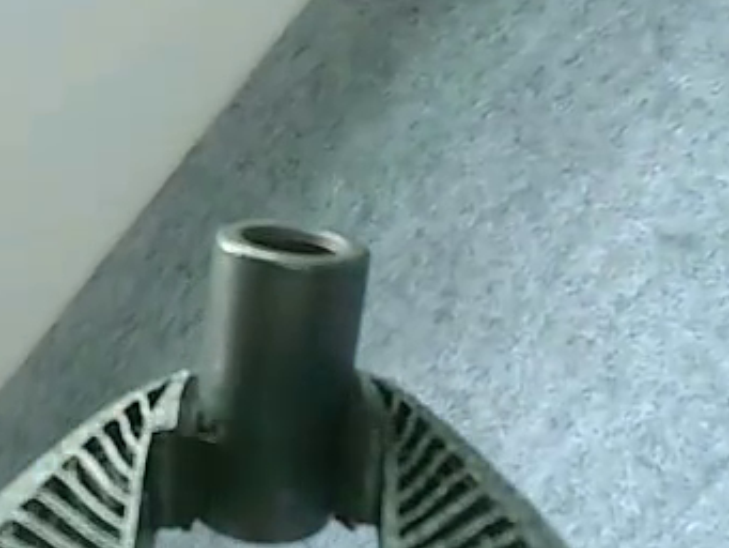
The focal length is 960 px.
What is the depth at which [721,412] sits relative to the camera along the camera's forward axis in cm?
22.7

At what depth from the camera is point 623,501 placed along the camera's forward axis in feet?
0.759

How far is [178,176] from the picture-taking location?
1.483 ft

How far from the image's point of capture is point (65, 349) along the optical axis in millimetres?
437

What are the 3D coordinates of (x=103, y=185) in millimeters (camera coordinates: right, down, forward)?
(-122, -41, 443)

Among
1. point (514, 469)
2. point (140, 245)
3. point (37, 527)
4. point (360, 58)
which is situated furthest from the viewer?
point (140, 245)

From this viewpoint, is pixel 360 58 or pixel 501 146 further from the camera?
pixel 360 58

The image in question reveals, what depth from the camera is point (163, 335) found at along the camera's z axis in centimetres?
39.3

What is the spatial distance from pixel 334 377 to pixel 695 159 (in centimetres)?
18.6

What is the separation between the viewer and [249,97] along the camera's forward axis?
1.464ft

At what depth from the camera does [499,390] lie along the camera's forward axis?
270 millimetres

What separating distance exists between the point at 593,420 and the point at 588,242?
5.4cm

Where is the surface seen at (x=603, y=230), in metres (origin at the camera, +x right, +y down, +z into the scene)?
(0.067, -0.012, 0.274)

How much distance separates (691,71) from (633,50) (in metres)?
0.025

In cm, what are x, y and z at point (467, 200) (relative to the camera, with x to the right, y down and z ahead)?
(3.4, -2.4, 31.6)

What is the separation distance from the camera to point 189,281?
0.399 metres

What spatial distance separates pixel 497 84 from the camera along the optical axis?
0.335m

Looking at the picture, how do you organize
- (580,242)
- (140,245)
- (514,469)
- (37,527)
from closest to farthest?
1. (37,527)
2. (514,469)
3. (580,242)
4. (140,245)

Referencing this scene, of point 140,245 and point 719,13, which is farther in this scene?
point 140,245

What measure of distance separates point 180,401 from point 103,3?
1.095 feet

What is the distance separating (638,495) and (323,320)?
148mm

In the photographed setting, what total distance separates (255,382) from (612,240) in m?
0.183

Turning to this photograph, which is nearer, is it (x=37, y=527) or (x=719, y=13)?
(x=37, y=527)
